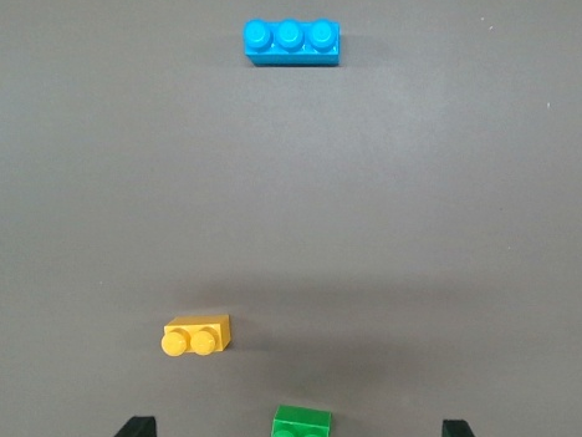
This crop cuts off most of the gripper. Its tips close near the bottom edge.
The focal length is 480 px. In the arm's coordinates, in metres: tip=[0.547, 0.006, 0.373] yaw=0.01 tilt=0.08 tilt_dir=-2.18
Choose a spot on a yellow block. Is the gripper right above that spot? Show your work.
Yellow block: at (197, 336)
Spot straight below the gripper: (339, 249)
Gap right in the picture ≈ -0.149 m
Gap up in the picture ≈ -0.081 m
Picture right, in the arm's axes = (cos(yaw), sin(yaw)) = (cos(0.01), sin(0.01)) = (1.000, 0.010)
Picture up, in the arm's axes = (-sin(yaw), cos(yaw)) = (-0.010, 1.000)
Move = gap right * picture right + gap up * picture up = -0.149 * (1.000, 0.010) + (-0.081) * (-0.010, 1.000) = (-0.148, -0.082) m
Target = tip + move = (0.547, 0.006) + (-0.148, -0.082) = (0.399, -0.076) m
Distance to move = sqrt((-0.148)^2 + (-0.082)^2) = 0.169 m
Lined up (within 0.02 m)? 0.169 >= 0.02, so no
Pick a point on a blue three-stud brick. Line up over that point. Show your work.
Blue three-stud brick: at (291, 40)
Spot straight below the gripper: (339, 249)
Gap right in the picture ≈ -0.040 m
Gap up in the picture ≈ 0.212 m
Picture right, in the arm's axes = (cos(yaw), sin(yaw)) = (cos(0.01), sin(0.01)) = (1.000, 0.010)
Picture up, in the arm's axes = (-sin(yaw), cos(yaw)) = (-0.010, 1.000)
Move = gap right * picture right + gap up * picture up = -0.040 * (1.000, 0.010) + 0.212 * (-0.010, 1.000) = (-0.042, 0.212) m
Target = tip + move = (0.547, 0.006) + (-0.042, 0.212) = (0.505, 0.218) m
Distance to move = sqrt((-0.042)^2 + 0.212^2) = 0.216 m
Already lined up (within 0.02 m)? 0.216 >= 0.02, so no
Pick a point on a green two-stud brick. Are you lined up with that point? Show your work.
Green two-stud brick: at (304, 428)
Spot straight below the gripper: (339, 249)
Gap right in the picture ≈ -0.041 m
Gap up in the picture ≈ -0.191 m
Picture right, in the arm's axes = (cos(yaw), sin(yaw)) = (cos(0.01), sin(0.01)) = (1.000, 0.010)
Picture up, in the arm's axes = (-sin(yaw), cos(yaw)) = (-0.010, 1.000)
Move = gap right * picture right + gap up * picture up = -0.041 * (1.000, 0.010) + (-0.191) * (-0.010, 1.000) = (-0.039, -0.191) m
Target = tip + move = (0.547, 0.006) + (-0.039, -0.191) = (0.508, -0.185) m
Distance to move = sqrt((-0.039)^2 + (-0.191)^2) = 0.195 m
Lined up (within 0.02 m)? 0.195 >= 0.02, so no
